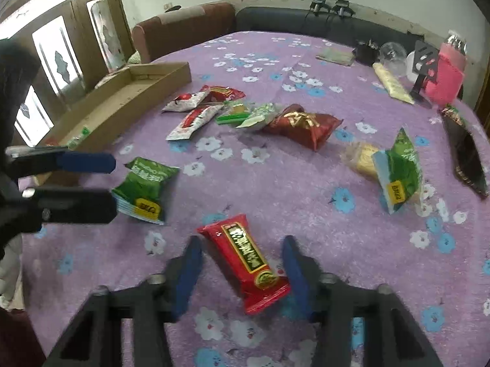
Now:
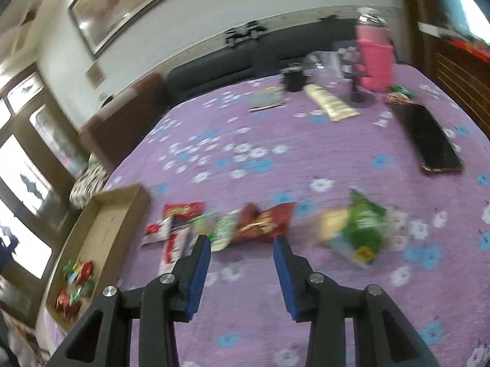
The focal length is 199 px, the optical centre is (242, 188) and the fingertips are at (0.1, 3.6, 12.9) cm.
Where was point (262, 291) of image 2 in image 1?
[278, 184]
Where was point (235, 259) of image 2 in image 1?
[261, 146]
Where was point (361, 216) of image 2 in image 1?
[405, 152]
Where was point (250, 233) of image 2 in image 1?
[289, 121]
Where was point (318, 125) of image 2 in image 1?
[376, 91]
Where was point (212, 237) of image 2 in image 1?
[245, 116]
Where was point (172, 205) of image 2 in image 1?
[212, 86]
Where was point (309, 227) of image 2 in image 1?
[347, 149]
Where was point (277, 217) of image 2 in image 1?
[320, 122]
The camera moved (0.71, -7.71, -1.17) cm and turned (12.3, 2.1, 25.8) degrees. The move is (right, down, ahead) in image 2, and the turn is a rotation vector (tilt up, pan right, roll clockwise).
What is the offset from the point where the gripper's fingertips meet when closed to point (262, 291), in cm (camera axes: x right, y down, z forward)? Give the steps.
Same point in image 1: (278, 184)
Lens distortion: too large to triangulate
Estimated depth ~ 16.3 cm
Right of the camera ~ 1.8 cm
Down from the camera ~ 9.4 cm
Offset = (right, down, depth) - fingertips = (1.8, 9.4, 16.3) - (0.1, 3.6, 12.9) = (1.7, 5.8, 3.4) cm
Would closing now pinch that exact spot? no
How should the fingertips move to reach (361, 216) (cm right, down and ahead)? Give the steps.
Same point in image 1: (405, 152)
Lens distortion: too large to triangulate
Estimated depth ~ 13.7 cm
Right of the camera ~ 9.5 cm
Down from the camera ~ 2.2 cm
Offset = (right, down, depth) - fingertips = (9.5, 2.2, 13.7) - (0.1, 3.6, 12.9) = (9.4, -1.4, 0.8) cm
Would closing now pinch that exact spot? no
